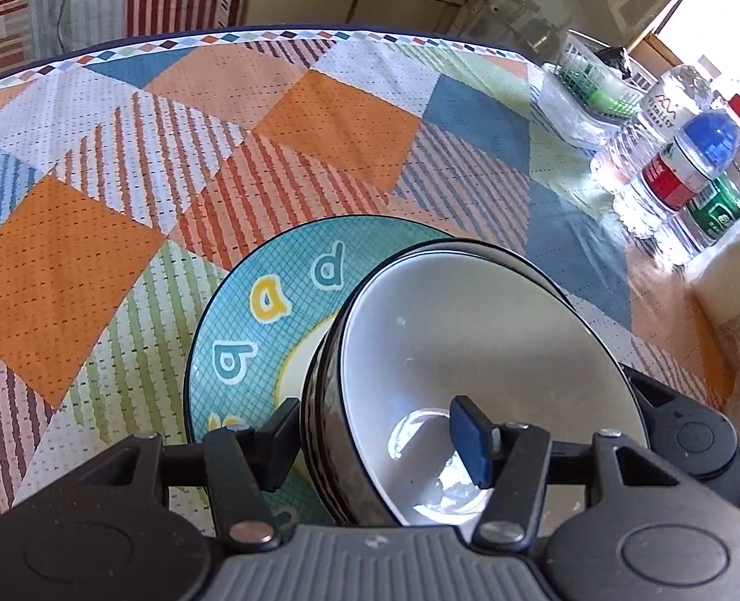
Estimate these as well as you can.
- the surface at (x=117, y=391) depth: 20 centimetres.
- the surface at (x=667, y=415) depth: 16 centimetres.
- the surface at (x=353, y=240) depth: 24 centimetres.
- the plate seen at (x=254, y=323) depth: 20 centimetres.
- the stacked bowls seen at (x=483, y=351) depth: 15 centimetres.
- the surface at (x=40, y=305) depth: 20 centimetres.
